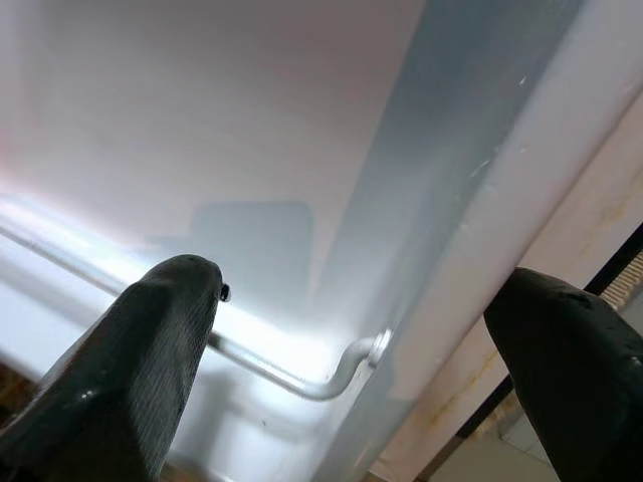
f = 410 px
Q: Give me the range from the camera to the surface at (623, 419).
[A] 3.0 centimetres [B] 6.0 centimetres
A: [B]
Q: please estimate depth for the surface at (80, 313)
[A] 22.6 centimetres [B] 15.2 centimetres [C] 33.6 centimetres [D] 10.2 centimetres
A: [B]
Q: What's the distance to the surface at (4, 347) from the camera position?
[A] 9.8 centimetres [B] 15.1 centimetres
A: [B]
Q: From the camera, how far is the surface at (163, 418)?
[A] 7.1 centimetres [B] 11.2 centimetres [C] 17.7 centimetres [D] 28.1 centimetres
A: [A]
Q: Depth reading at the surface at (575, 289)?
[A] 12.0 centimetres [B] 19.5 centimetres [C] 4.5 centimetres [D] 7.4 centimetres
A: [D]
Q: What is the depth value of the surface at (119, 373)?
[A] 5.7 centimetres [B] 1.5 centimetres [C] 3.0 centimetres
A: [A]
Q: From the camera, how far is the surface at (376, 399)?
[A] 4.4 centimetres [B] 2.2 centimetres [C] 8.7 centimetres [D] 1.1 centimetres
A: [C]
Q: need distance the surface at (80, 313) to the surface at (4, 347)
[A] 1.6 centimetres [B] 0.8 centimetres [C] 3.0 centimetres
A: [C]
